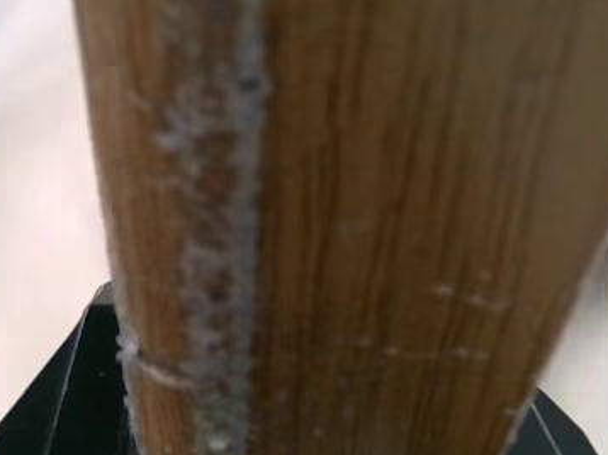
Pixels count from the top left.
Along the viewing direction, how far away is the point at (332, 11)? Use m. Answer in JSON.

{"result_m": 0.037}

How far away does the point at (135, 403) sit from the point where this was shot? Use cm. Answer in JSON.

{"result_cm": 5.4}

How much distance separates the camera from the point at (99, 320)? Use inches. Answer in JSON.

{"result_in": 2.9}

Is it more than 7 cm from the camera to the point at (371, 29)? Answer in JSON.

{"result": false}

